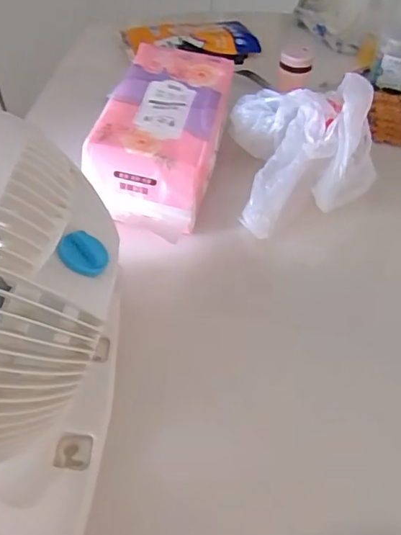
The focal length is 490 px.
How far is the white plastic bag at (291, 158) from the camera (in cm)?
58.9
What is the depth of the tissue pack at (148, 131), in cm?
59.9
